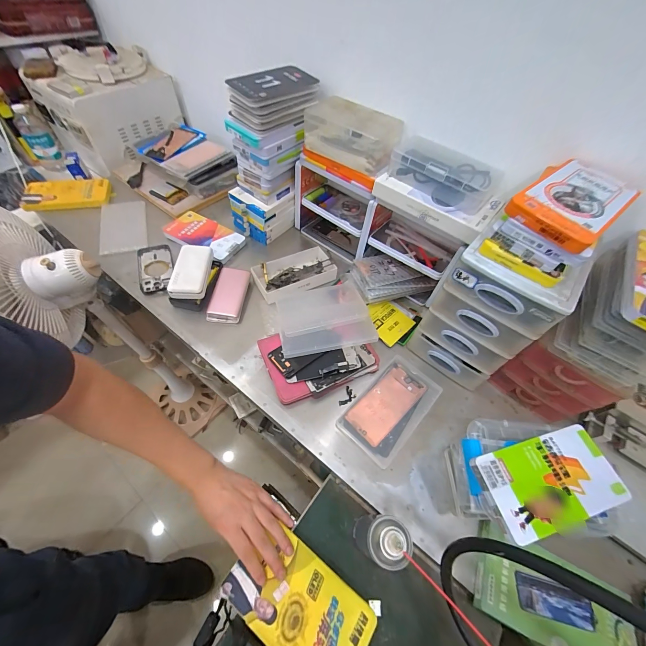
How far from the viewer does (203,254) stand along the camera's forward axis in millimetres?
625

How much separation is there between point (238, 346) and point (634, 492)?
72.3cm

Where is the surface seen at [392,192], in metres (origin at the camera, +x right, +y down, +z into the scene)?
(0.126, -0.236, 0.521)

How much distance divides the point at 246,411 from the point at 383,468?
41.5cm

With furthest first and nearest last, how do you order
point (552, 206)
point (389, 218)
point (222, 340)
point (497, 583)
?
1. point (389, 218)
2. point (222, 340)
3. point (497, 583)
4. point (552, 206)

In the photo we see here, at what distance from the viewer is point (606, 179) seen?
0.394 meters

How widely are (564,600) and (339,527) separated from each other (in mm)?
305

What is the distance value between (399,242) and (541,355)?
1.157ft

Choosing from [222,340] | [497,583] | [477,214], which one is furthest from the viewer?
[222,340]

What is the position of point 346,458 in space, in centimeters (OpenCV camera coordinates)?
(3.8, 22.4, 47.8)

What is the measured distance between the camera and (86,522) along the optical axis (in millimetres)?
999

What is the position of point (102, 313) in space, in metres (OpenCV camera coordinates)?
(-0.550, -0.023, 0.718)

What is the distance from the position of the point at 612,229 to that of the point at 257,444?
1.227 m

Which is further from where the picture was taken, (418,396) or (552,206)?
(418,396)

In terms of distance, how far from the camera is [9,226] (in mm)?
569

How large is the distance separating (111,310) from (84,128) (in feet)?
1.636

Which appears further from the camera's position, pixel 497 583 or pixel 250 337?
pixel 250 337

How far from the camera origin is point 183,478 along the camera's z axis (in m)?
0.405

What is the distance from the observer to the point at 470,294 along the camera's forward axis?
0.436m

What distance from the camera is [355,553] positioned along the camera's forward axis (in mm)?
428

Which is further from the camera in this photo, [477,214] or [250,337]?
[250,337]

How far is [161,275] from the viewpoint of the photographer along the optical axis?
2.130 feet

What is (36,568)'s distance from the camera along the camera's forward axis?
0.404 m
